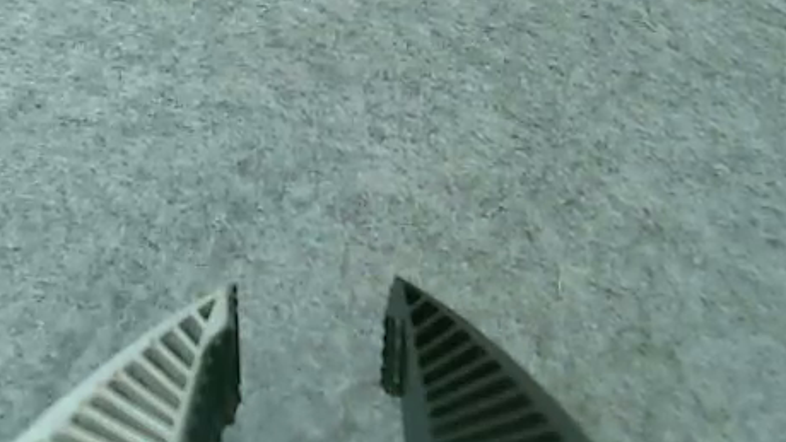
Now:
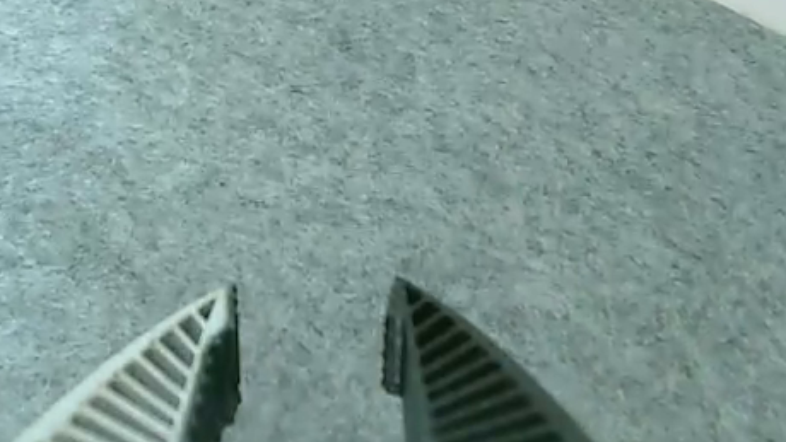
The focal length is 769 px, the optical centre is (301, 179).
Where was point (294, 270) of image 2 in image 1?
[123, 186]
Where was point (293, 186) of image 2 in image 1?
[118, 100]
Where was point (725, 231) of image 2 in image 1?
[562, 97]
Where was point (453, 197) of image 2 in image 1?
[290, 92]
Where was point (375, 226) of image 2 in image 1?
[208, 131]
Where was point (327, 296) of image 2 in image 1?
[160, 209]
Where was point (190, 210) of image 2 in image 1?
[3, 137]
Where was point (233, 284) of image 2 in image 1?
[58, 209]
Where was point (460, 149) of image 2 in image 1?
[295, 42]
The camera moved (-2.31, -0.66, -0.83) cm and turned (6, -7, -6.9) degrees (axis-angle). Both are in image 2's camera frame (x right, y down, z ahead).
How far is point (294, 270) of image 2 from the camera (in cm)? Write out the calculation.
In image 1: (123, 186)
Lens distortion: small
Without the rotation = (123, 186) rotated by (-6, 7, 6.9) degrees = (215, 250)
Parallax in x = 215 - 294 = -79 px
Pixels from centre = 215 - 301 = -86 px
Depth = (focal length * move right - pixels from centre * move ahead) / parallax = (769 * (-2.31) - (-86) * (-0.83)) / (-79) = (-1776.39 - 71.38) / (-79) = -1847.77 / (-79) = 23.4 cm
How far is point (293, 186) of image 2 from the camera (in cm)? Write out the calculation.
In image 1: (118, 100)
Lens distortion: small
Without the rotation = (118, 100) rotated by (-6, 7, 6.9) degrees = (221, 166)
Parallax in x = 221 - 293 = -72 px
Pixels from centre = 221 - 301 = -80 px
Depth = (focal length * move right - pixels from centre * move ahead) / parallax = (769 * (-2.31) - (-80) * (-0.83)) / (-72) = (-1776.39 - 66.4) / (-72) = -1842.79 / (-72) = 25.6 cm
